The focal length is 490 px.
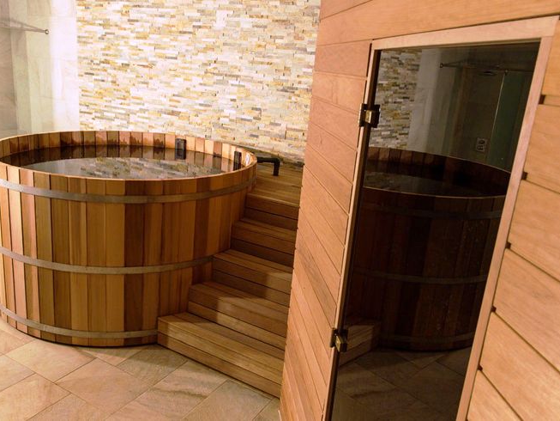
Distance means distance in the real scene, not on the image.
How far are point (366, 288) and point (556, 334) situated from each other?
3.70ft

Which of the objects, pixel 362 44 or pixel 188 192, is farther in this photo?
pixel 188 192

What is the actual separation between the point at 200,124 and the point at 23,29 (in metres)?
3.20

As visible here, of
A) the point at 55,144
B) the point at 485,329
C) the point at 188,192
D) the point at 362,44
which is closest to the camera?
the point at 485,329

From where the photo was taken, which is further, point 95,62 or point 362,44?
point 95,62

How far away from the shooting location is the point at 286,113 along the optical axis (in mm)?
5842

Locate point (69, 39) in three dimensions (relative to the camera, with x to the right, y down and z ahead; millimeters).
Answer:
(-3064, -2484, 7109)

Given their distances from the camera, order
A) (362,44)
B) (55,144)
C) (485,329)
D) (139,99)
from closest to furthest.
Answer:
(485,329) < (362,44) < (55,144) < (139,99)

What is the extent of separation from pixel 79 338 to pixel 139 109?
3.75m

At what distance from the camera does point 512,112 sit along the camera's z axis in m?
1.06

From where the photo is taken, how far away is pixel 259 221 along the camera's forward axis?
15.0 feet

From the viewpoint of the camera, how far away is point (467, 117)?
1.36 meters

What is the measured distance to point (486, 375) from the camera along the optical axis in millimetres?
1061

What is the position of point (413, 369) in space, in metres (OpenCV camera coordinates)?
(0.42, 0.50, 1.56)

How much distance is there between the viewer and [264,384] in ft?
11.7

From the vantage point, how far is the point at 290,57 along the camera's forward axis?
5.66m

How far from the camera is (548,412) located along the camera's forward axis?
0.87m

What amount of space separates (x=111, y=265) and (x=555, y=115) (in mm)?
3468

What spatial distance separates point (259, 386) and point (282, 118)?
330cm

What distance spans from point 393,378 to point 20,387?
9.42 feet

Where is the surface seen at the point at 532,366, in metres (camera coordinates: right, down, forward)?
(0.47, 0.29, 0.92)

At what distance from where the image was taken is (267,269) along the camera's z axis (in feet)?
13.4

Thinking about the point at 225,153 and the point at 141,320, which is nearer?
the point at 141,320
